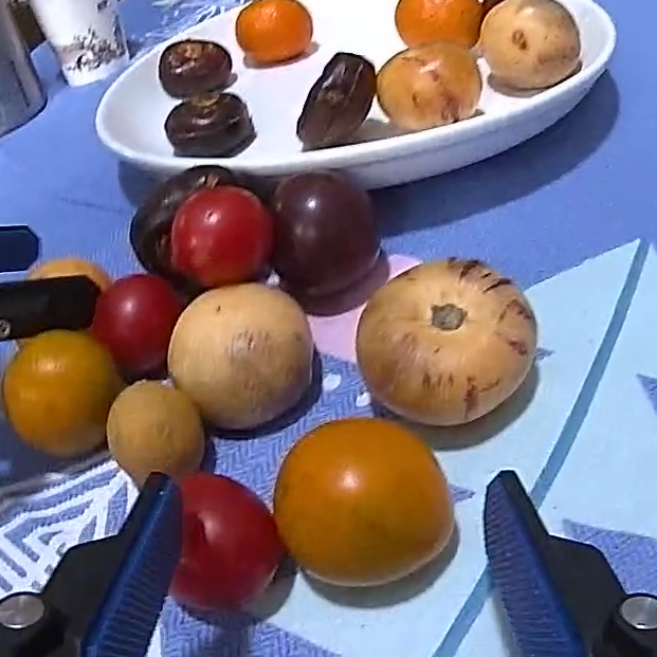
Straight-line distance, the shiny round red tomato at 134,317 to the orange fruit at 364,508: 4.0 inches.
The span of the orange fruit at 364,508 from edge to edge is 1.4 inches.
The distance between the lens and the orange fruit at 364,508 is 4.9 inches.
